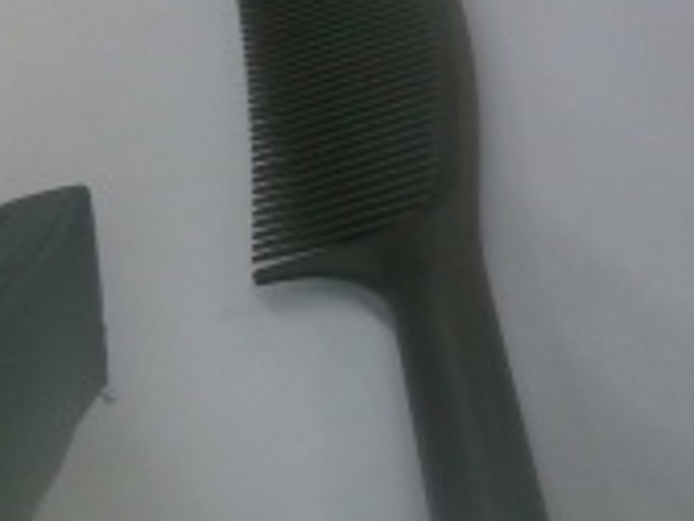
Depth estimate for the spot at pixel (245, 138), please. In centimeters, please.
Close to 20.2 centimeters.
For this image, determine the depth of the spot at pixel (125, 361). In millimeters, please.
Somewhere near 187 millimeters.
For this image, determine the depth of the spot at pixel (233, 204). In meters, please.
Somewhere near 0.196 meters.
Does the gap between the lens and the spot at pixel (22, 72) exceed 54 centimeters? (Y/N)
N
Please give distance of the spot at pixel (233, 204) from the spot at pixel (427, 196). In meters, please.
Around 0.045 meters.
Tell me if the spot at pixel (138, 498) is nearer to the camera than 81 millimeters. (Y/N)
N
